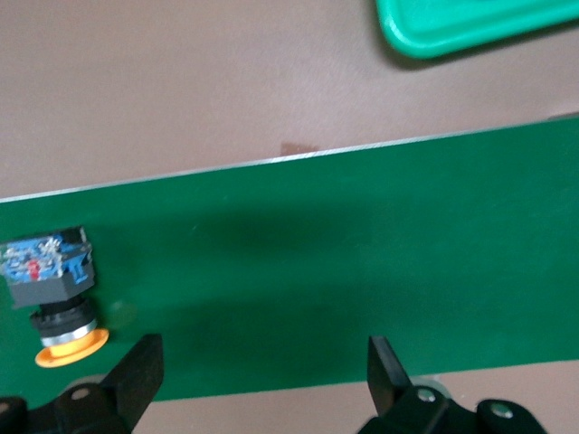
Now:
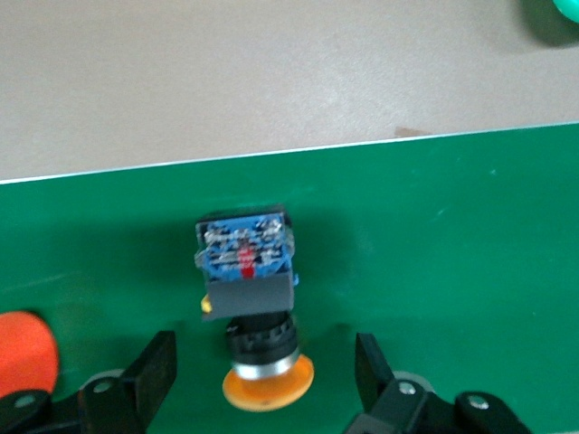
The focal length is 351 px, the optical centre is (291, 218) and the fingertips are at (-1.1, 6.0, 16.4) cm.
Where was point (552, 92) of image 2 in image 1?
[411, 111]
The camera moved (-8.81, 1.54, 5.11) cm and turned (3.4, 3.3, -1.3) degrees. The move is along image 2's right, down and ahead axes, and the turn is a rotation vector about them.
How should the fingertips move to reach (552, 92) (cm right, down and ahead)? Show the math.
Same point in image 1: (411, 111)
Lens distortion: small
With the camera's turn undone = (411, 111) rotated by (-3.4, -3.3, 1.3) degrees = (389, 137)
Disparity in x = 389 - 552 = -163 px
Pixels from centre = 389 - 291 = 98 px
Depth = (focal length * move right - pixels from centre * move ahead) / disparity = (351 * (-8.81) - 98 * 5.11) / (-163) = (-3092.31 - 500.78) / (-163) = -3593.09 / (-163) = 22.0 cm
Right of the camera: about 16.5 cm
Down from the camera: about -8.0 cm
From the fingertips = (right, down, depth) - fingertips = (16.5, -8.0, 22.0) - (-1.1, 6.0, 16.4) = (17.6, -14.0, 5.6) cm
Between the fingers? no
